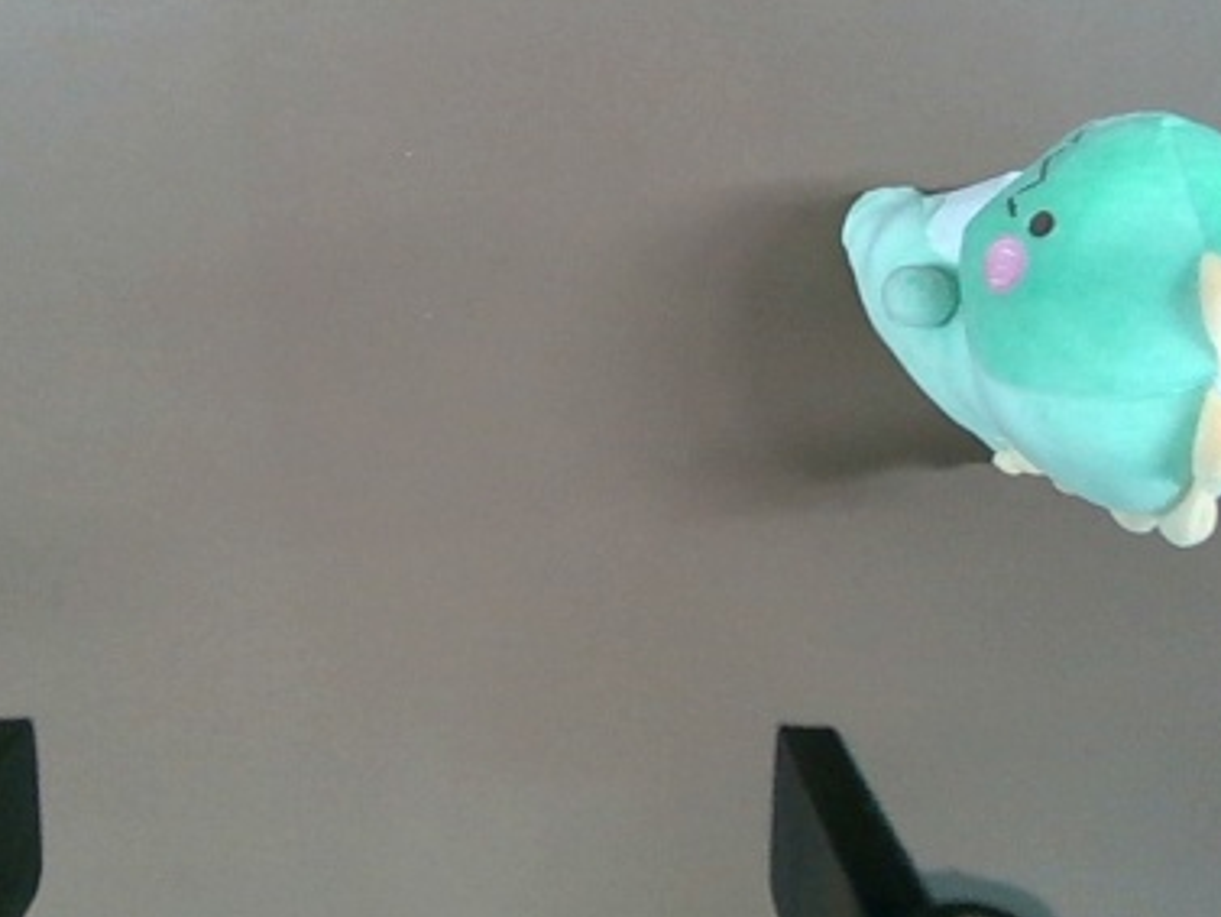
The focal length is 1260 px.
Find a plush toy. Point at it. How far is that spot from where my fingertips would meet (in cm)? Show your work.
Where the fingertips would meet: at (417, 756), depth ≈ 16.4 cm
Plush toy: at (1115, 309), depth ≈ 36.1 cm
Forward = object depth - fingertip depth = 36.1 - 16.4 = 19.7 cm
Right of the fingertips ≈ 18.9 cm
Down from the fingertips ≈ -5.7 cm
Straight-line distance = √(forward² + right² + down²) = √(19.7² + 18.9² + (-5.7)²) = 27.9 cm
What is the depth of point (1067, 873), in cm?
59.2
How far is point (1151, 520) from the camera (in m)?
0.408
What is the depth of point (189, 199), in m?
0.530
